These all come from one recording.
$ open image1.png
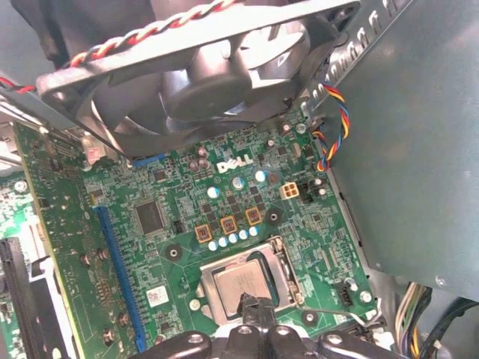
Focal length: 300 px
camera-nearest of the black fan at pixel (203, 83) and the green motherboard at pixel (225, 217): The black fan
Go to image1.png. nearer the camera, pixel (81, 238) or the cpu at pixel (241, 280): Pixel (81, 238)
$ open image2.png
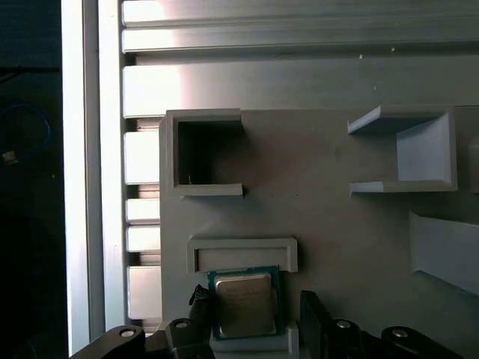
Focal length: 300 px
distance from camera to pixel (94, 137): 7.1 in
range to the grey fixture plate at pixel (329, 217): 6.6 in
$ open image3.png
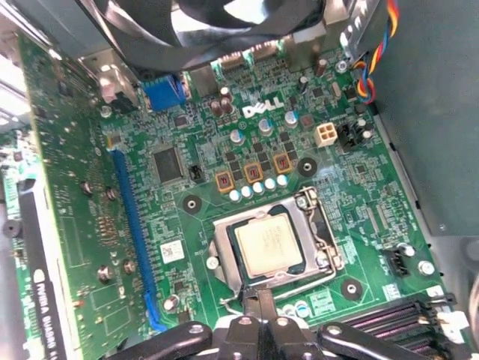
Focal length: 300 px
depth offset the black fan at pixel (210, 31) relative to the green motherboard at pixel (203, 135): -2.0 in
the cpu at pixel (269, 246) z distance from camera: 6.8 in
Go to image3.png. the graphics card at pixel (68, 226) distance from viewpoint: 4.8 in
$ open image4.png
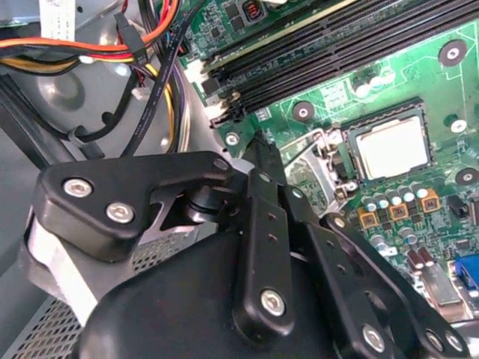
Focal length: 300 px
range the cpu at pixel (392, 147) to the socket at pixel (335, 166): 1.3 in
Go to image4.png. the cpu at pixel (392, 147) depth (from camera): 6.4 in
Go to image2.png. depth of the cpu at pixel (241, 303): 6.0 in
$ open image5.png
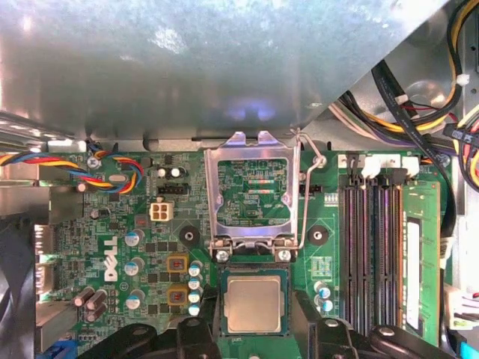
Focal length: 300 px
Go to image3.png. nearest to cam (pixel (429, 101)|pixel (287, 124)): Pixel (429, 101)
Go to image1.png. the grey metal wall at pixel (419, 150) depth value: 5.4 in
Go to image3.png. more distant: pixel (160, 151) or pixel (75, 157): Pixel (160, 151)
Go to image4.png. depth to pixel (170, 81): 6.1 in
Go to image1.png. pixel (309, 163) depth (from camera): 8.9 in
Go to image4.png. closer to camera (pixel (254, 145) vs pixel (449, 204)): Pixel (254, 145)
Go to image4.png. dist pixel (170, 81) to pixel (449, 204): 7.3 in
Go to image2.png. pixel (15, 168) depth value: 41.0 in
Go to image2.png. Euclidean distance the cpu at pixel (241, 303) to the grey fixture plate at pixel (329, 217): 2.7 in
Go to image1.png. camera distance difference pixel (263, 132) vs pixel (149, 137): 2.9 in
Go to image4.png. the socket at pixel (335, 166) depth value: 7.1 in
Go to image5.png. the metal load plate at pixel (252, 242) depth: 6.7 in
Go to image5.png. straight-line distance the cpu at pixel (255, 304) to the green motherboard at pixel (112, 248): 3.5 in
